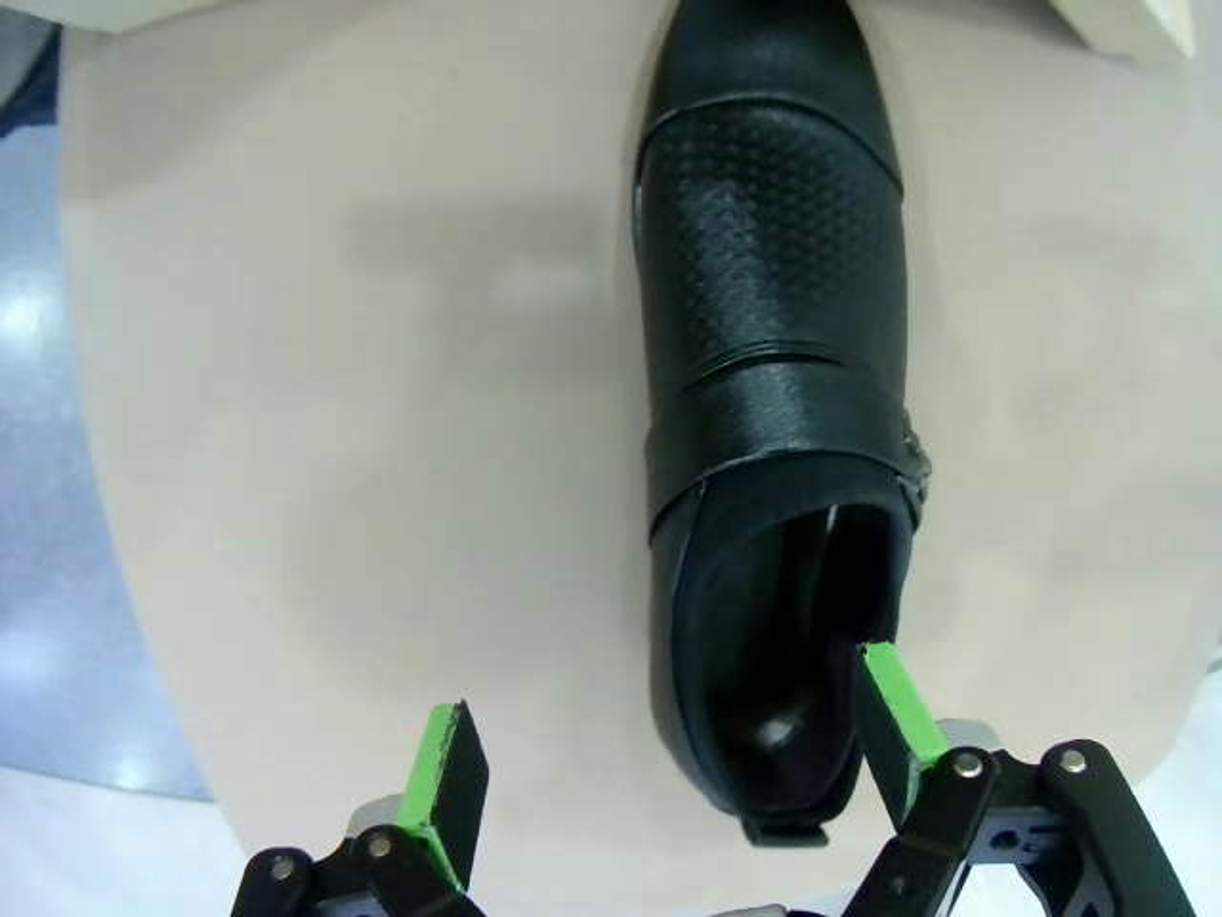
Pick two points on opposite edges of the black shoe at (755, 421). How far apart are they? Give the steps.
Physical span ≈ 6.5 cm
Opposite edges: (654, 426), (906, 415)
Apparent span = √((906 − 654)² + (426 − 415)²) = 252 px
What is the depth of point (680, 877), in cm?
33.1
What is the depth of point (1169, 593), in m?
0.304
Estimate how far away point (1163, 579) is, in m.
0.299
